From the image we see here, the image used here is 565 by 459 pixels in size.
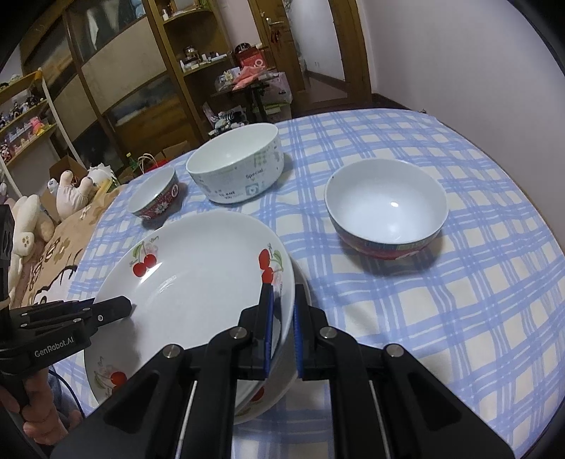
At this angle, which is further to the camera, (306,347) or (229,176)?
(229,176)

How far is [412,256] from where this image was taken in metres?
0.17

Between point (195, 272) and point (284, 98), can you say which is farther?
point (284, 98)

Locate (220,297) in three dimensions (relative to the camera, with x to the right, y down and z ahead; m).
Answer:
(-0.047, 0.049, 0.160)

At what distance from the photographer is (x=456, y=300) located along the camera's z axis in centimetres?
13.1

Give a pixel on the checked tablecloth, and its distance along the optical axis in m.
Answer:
(441, 300), 0.134 m

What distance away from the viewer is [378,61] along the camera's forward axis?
1.36 metres

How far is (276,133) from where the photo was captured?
0.27m

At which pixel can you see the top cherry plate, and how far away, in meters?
(198, 282), 0.175 meters

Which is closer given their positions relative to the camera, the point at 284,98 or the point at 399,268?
the point at 399,268

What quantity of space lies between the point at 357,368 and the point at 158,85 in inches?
67.48

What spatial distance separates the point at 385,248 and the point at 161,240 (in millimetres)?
197

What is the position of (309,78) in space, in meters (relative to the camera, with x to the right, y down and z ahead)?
(0.261, -1.453, 1.645)

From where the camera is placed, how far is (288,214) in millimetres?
236

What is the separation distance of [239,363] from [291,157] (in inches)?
12.83

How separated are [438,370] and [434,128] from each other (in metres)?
0.44

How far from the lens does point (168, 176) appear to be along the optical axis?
36.1 centimetres

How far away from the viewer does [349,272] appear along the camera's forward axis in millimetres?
180

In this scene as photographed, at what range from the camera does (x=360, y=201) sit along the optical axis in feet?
0.70
